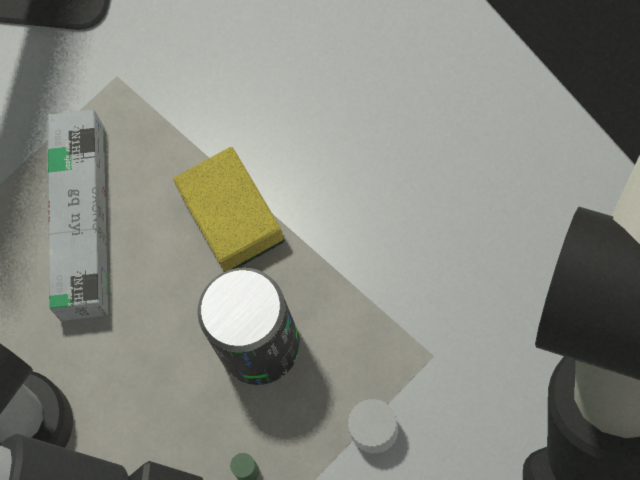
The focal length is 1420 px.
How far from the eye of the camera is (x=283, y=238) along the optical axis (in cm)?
131.4

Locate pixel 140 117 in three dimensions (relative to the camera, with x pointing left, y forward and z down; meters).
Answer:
(0.175, 1.387, -0.119)

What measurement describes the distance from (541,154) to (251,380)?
1.124ft

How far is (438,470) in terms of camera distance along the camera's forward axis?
122.9cm

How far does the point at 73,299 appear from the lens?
4.212ft

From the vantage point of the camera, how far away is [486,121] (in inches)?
52.94

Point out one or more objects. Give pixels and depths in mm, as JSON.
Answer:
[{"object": "sponge", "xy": [229, 209], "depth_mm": 1303}, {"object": "cylinder", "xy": [244, 467], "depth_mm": 1221}]

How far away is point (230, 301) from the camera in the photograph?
118.9 centimetres

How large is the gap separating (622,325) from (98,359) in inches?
31.06

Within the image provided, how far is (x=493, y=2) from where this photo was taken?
2.317 m

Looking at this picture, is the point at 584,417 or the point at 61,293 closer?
the point at 584,417

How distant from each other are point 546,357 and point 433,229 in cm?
15.8

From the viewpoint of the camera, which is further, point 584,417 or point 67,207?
point 67,207

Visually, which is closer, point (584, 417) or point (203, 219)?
point (584, 417)

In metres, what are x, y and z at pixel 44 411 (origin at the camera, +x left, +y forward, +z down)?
(0.242, 1.251, 0.151)

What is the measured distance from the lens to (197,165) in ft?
4.341

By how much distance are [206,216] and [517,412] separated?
331mm

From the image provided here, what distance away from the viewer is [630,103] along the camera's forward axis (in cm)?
222.4
